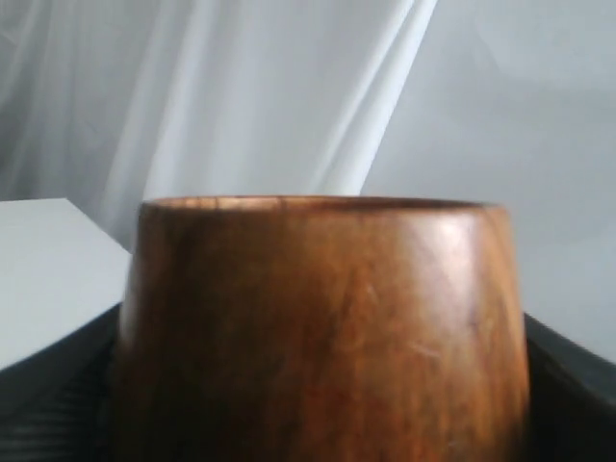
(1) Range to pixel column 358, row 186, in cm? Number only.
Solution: 68
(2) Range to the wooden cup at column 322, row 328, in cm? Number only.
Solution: 7
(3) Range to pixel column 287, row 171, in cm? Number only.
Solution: 73
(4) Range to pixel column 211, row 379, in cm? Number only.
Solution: 7
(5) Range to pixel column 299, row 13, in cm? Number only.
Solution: 67
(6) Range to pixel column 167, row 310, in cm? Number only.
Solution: 7
